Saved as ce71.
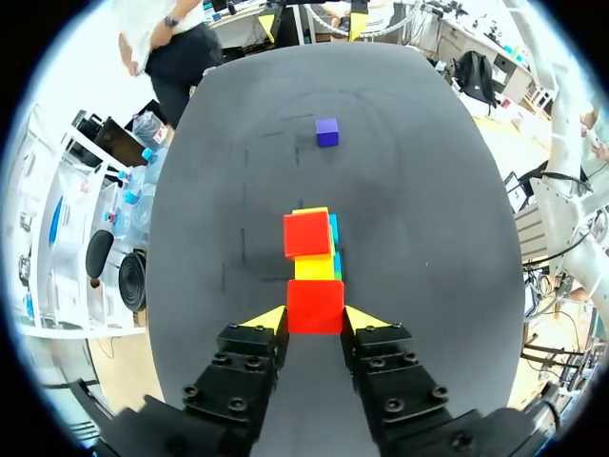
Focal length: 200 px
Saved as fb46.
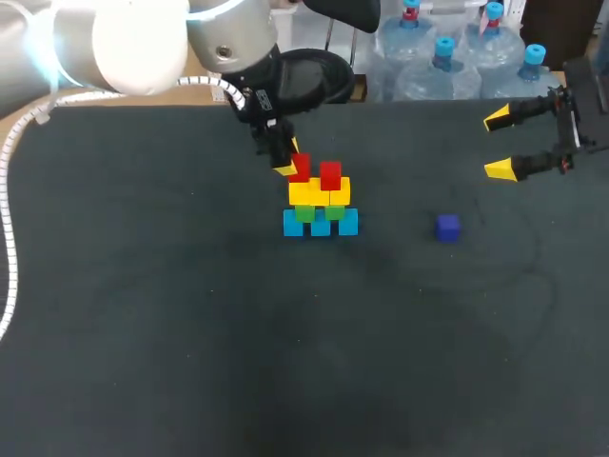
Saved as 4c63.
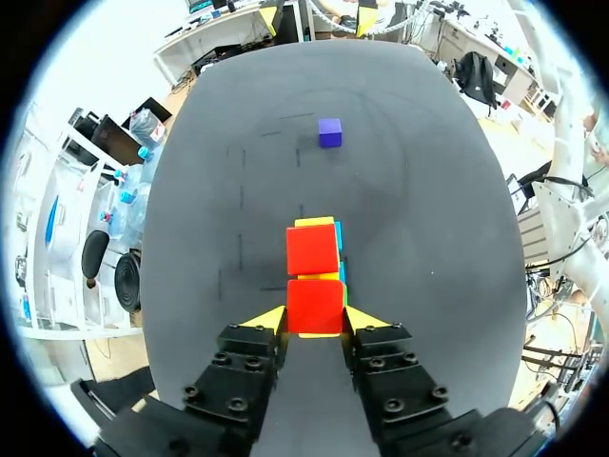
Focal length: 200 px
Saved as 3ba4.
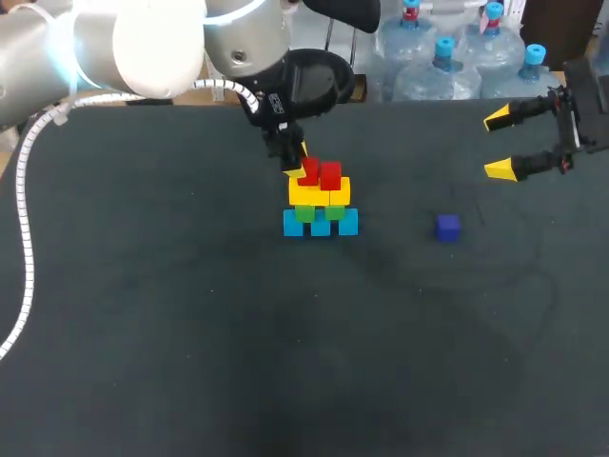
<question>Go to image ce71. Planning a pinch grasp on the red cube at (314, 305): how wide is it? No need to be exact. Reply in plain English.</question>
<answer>The red cube at (314, 305): about 3 centimetres.</answer>
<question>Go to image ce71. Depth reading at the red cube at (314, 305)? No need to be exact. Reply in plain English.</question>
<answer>Roughly 11 centimetres from the viewpoint.</answer>
